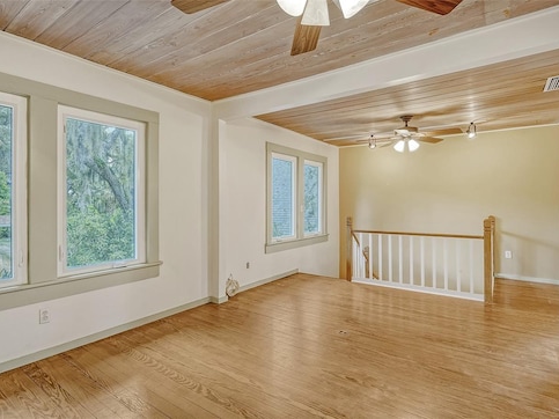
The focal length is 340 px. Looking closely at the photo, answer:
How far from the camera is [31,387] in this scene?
2304mm

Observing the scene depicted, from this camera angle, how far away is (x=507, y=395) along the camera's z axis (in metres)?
2.41

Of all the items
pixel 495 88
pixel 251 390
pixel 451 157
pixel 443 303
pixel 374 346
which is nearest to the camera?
pixel 251 390

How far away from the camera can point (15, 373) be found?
8.08 ft

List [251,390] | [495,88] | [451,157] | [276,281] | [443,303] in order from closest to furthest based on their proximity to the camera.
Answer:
[251,390]
[495,88]
[443,303]
[276,281]
[451,157]

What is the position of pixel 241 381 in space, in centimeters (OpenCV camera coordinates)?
(-29, 128, 249)

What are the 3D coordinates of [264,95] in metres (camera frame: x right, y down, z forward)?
(-0.18, -1.31, 3.86)

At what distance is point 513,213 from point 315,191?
11.0ft

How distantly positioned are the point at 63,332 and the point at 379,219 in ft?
19.5

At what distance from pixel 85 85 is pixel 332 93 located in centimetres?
233

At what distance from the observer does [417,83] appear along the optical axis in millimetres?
3462

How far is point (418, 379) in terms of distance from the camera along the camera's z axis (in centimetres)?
259

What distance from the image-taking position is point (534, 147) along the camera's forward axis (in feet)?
19.0

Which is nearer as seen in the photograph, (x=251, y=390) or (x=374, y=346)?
(x=251, y=390)

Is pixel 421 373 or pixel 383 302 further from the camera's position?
pixel 383 302

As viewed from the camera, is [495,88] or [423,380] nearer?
[423,380]

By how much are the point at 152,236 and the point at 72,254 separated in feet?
2.65

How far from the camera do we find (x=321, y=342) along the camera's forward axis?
3.22m

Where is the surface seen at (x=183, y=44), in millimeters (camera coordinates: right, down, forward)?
(-781, -1332, 2673)

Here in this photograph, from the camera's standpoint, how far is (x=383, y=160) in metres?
7.05

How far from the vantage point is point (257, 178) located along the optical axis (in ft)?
16.9

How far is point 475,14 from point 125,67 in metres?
2.90

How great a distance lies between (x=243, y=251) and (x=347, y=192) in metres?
3.42
